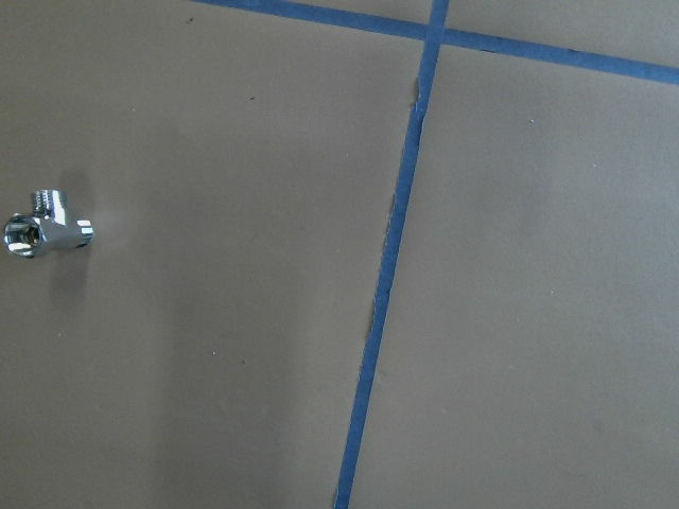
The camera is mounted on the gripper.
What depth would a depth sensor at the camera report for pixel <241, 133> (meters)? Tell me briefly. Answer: Pixel <241, 133> lies at roughly 0.325m from the camera.
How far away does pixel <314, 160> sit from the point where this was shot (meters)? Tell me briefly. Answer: The camera is separated from pixel <314, 160> by 0.324m.
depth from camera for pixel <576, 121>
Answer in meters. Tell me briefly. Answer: In camera coordinates, pixel <576, 121> has a depth of 0.314m.
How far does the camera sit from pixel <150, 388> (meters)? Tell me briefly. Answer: The z-distance from the camera to pixel <150, 388> is 0.342m.
